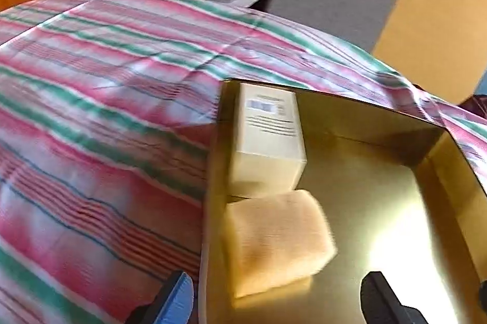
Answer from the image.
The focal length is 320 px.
### Which way does the cream box at (268, 145) have to go in the picture to reach the folded yellow cloth at (278, 243)? Up or down?
down

### Does the folded yellow cloth at (278, 243) measure over 1 in across?
Yes

### Which way must the cream box at (268, 145) move to reach the shallow gold tray at (454, 192), left or right?
right

### which direction does the shallow gold tray at (454, 192) need to be dragged to reach the folded yellow cloth at (278, 243), right or left?
left

### Please state whether the folded yellow cloth at (278, 243) is down or up from the shallow gold tray at (454, 192) in the image frame.
down

### If the gripper picked up the shallow gold tray at (454, 192), would it bring it closer to the camera or farther from the camera to place it at the folded yellow cloth at (278, 243)?
closer

